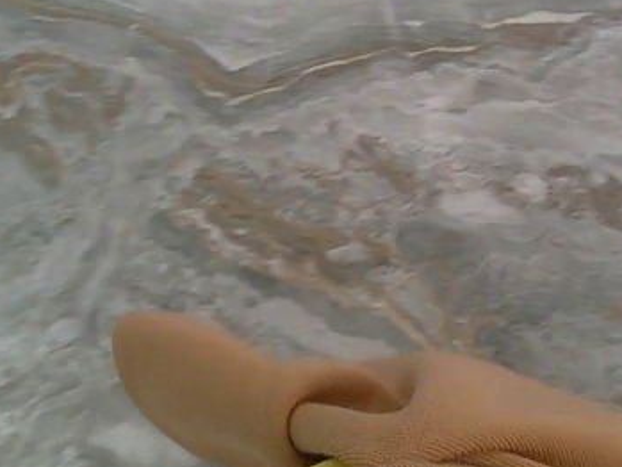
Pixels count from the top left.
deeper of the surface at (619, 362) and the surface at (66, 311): surface at (619, 362)
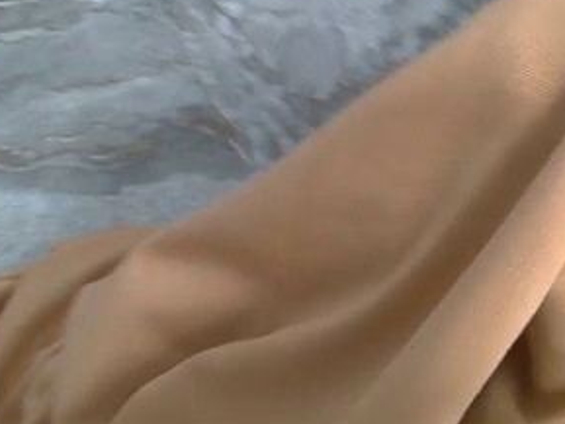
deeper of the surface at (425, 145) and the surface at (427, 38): surface at (427, 38)
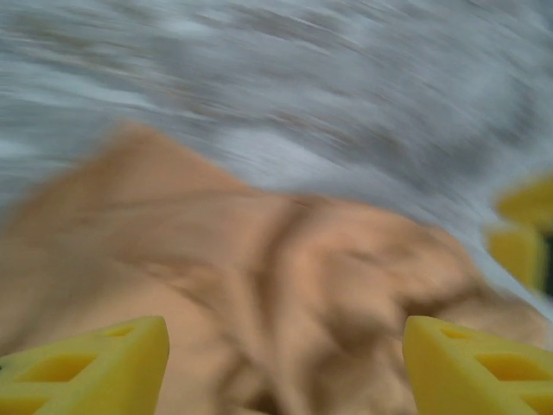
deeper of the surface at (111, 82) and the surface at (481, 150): surface at (481, 150)
